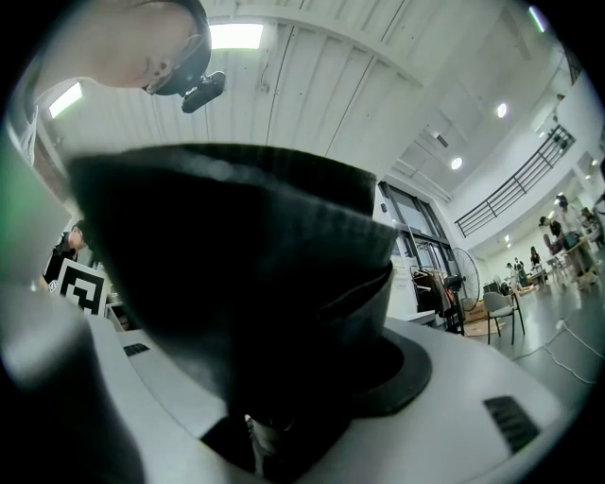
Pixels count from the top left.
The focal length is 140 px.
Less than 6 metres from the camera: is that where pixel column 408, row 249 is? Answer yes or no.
Yes

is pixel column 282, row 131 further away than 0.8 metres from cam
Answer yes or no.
Yes

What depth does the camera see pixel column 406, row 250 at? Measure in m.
Around 2.84 metres

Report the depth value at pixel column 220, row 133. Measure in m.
Around 1.31 metres

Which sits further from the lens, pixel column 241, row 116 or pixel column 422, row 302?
Pixel column 422, row 302

